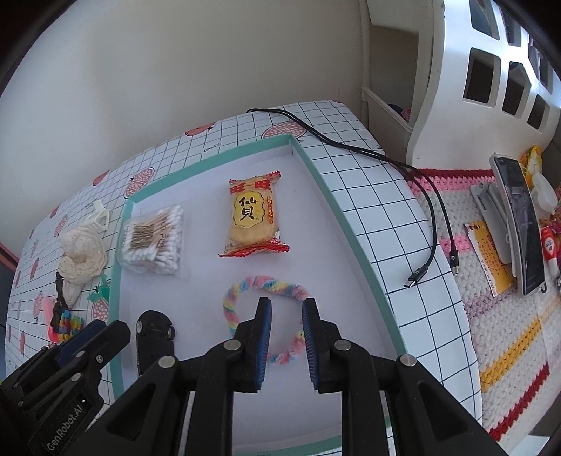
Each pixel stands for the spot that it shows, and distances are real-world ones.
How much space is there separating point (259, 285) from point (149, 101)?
483 mm

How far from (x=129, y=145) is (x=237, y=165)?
16.21 inches

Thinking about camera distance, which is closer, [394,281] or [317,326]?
[317,326]

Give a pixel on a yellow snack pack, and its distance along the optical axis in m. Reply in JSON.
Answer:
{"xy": [252, 218], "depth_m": 0.174}

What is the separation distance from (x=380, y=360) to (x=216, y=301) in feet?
0.455

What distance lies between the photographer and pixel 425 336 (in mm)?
131

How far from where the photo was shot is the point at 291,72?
0.340 m

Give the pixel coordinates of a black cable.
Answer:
[434,228]

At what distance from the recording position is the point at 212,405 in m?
0.047

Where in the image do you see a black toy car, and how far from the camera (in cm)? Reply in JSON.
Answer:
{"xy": [154, 333], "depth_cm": 13.5}

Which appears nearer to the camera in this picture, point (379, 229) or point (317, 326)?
point (317, 326)

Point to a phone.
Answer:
(522, 225)

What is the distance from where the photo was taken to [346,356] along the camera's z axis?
0.070 meters

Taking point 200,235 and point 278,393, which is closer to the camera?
point 278,393

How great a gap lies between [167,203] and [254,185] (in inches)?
5.11

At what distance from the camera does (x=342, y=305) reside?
0.510ft

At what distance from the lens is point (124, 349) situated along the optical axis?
158 mm

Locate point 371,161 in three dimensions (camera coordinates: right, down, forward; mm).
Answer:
(108, -104, 232)

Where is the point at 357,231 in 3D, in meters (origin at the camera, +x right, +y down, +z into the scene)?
(0.068, -0.013, 0.188)

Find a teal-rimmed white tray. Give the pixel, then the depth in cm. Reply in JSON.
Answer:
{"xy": [325, 245], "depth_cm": 18.3}

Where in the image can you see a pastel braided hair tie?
(267, 283)

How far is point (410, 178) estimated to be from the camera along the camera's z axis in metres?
0.203

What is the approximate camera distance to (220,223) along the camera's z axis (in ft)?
0.693
